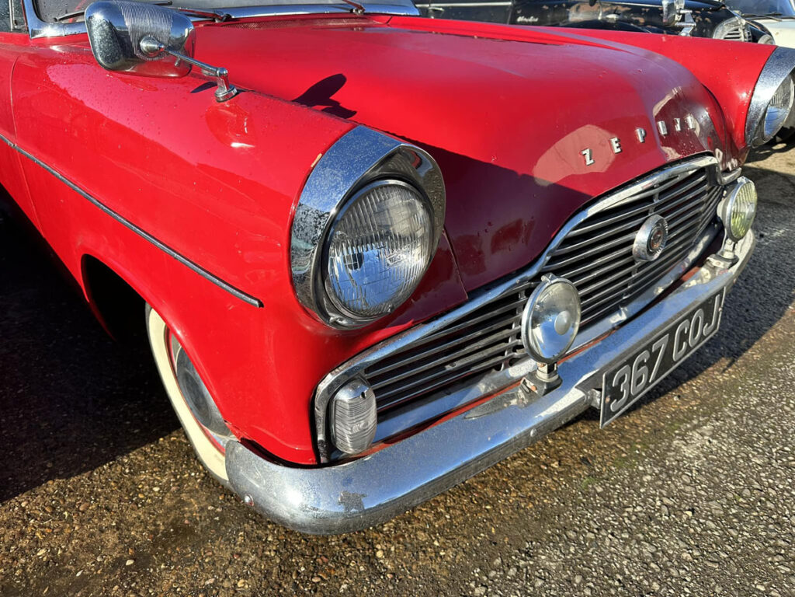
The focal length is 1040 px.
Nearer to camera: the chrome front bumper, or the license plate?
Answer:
The chrome front bumper.
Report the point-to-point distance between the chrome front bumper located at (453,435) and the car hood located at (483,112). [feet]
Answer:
Roughly 2.0 feet.
